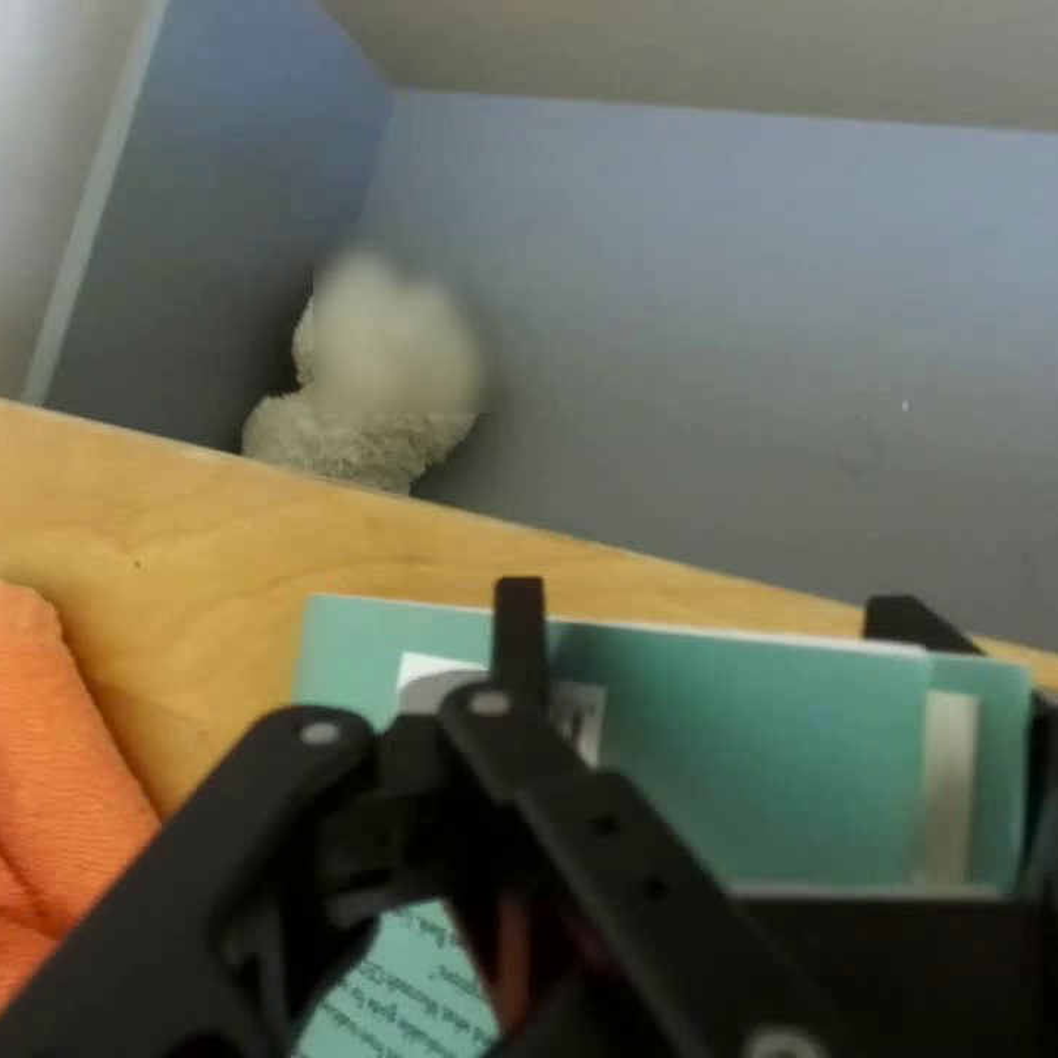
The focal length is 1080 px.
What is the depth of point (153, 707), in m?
0.275
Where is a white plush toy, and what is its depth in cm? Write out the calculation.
Position in the image: (375, 420)
Edge pixels: (292, 344), (468, 433)
Apparent size = sqrt((468 - 292)^2 + (433 - 344)^2) = 197 px
True size: about 8.7 cm
Distance from the camera = focal length * true size / apparent size = 1080 * 8.7 / 197 = 47.7 cm
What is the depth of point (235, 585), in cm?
27.2
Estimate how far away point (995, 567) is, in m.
0.419
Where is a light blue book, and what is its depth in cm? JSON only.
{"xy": [695, 717], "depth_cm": 14.8}
